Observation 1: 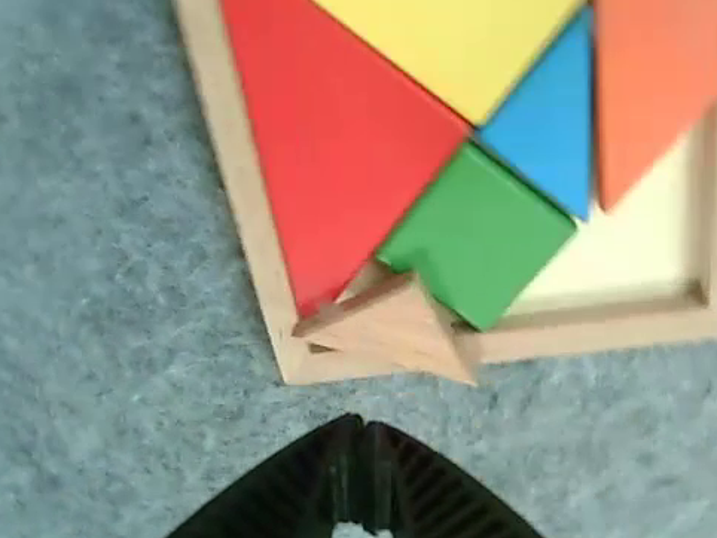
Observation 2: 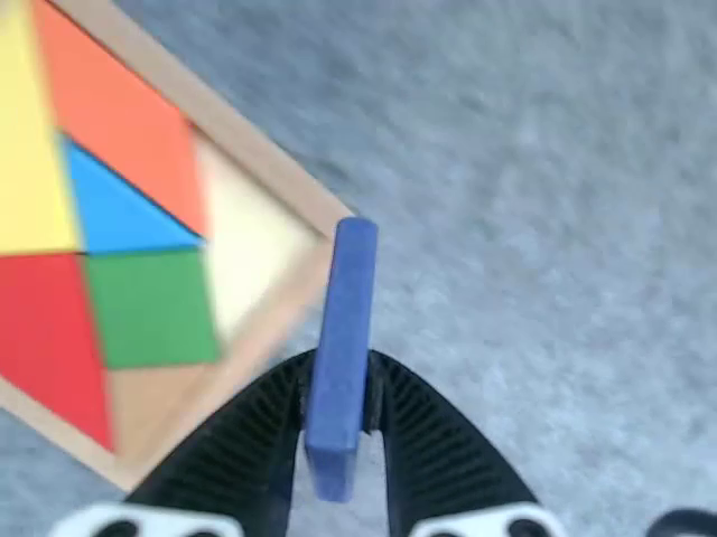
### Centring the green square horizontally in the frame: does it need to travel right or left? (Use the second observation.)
right

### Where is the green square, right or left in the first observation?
right

